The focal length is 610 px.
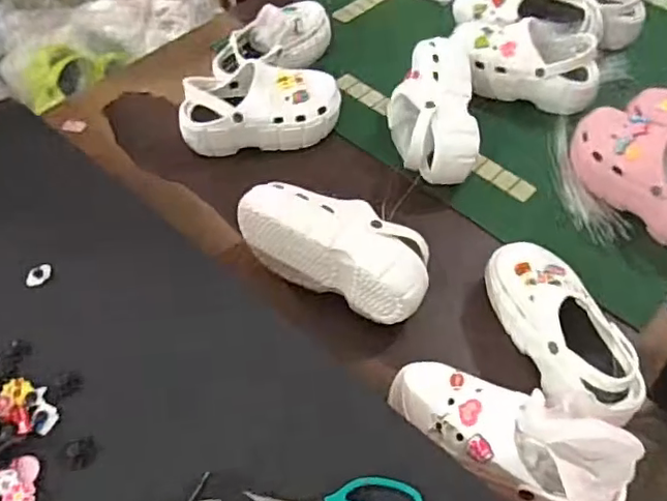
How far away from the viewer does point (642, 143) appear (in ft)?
2.804

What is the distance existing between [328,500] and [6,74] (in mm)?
1009

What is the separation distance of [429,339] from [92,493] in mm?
427

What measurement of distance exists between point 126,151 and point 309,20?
0.383m

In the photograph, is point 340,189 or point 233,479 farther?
point 340,189

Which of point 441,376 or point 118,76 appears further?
point 118,76

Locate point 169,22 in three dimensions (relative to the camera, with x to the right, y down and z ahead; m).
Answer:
(-0.332, -0.464, 1.251)

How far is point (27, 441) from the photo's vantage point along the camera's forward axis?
588 millimetres

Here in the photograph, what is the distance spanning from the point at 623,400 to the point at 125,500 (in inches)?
20.21

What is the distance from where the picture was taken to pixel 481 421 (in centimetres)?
61.3

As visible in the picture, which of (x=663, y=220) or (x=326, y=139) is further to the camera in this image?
(x=326, y=139)

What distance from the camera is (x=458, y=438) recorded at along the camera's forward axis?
24.36 inches

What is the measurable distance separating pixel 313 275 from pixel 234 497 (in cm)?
30.5

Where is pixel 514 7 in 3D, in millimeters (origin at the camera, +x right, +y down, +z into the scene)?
(318, -425, 1050)

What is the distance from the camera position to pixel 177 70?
1.110m

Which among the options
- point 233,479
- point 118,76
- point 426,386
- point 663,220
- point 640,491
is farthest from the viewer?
point 118,76

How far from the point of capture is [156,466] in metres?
0.570

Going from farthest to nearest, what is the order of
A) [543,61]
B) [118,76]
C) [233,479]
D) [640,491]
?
[118,76] → [543,61] → [640,491] → [233,479]

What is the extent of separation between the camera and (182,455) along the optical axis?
1.886 feet

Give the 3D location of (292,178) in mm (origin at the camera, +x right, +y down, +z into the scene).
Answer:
(-62, -110, 936)

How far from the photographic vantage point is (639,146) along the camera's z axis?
856 millimetres

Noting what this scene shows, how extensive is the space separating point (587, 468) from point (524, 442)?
66 mm

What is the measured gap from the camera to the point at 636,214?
34.02 inches
